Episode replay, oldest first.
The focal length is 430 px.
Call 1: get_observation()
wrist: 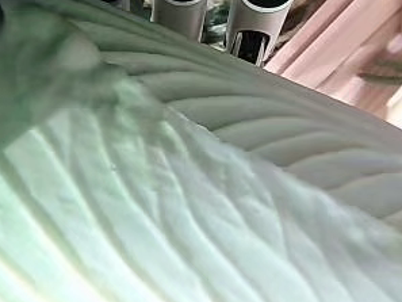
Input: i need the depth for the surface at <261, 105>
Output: approx. 9.8 centimeters
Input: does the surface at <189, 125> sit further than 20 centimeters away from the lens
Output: no
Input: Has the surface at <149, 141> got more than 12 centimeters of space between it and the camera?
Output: no
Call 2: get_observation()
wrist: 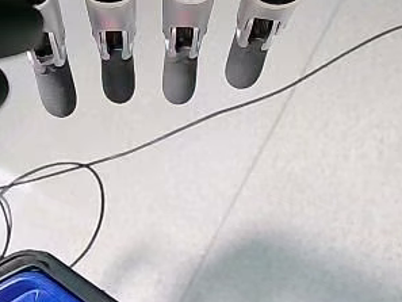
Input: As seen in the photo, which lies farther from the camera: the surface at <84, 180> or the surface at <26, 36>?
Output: the surface at <84, 180>
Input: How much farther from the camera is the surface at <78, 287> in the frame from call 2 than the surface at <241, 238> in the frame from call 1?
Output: 19.5 centimeters
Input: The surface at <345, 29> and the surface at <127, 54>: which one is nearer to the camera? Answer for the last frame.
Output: the surface at <127, 54>
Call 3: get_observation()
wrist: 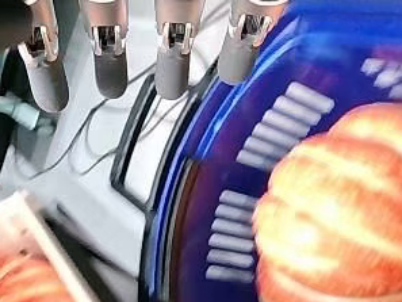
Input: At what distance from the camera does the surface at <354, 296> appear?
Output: approx. 28.6 centimeters
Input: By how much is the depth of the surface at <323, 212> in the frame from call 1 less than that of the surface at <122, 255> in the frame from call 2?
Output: 64.0 centimeters
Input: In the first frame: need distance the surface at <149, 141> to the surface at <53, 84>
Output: approx. 2.1 centimeters
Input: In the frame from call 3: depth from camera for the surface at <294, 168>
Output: approx. 32.2 centimeters
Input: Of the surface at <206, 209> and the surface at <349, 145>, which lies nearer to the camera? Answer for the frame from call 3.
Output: the surface at <349, 145>
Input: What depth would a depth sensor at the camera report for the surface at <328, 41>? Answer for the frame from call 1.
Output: approx. 31.2 centimeters
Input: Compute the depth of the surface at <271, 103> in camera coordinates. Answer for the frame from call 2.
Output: approx. 77.7 centimeters
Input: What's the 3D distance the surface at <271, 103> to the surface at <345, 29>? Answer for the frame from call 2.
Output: approx. 18.2 centimeters
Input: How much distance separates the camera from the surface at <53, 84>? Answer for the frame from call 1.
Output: approx. 8.0 centimeters
